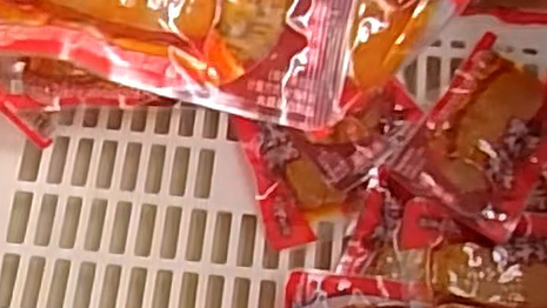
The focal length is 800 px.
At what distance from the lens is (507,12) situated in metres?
0.456

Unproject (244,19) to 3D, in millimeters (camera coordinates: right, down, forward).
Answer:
(-8, -39, 230)

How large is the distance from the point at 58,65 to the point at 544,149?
254 mm

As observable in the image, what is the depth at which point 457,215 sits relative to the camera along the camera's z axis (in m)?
0.398

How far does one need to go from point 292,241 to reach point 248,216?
2.7cm

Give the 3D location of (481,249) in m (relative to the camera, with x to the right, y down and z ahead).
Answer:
(0.101, 0.047, 0.393)

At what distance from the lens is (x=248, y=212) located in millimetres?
419

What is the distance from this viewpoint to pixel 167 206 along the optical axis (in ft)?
1.376

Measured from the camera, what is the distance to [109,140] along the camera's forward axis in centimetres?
43.4

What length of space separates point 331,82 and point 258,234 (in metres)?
0.196

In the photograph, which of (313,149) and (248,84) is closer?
(248,84)

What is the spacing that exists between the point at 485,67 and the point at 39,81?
238 millimetres

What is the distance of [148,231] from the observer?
1.362 feet

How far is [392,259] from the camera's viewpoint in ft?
1.312

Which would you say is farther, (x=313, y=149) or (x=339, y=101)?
(x=313, y=149)

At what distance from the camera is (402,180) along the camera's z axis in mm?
404

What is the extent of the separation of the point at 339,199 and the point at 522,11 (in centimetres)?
15.3

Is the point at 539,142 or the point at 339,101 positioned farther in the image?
the point at 539,142

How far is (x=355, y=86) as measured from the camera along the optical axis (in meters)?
0.236

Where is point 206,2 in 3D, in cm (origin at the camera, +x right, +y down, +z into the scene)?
(-1.9, -4.2, 22.4)
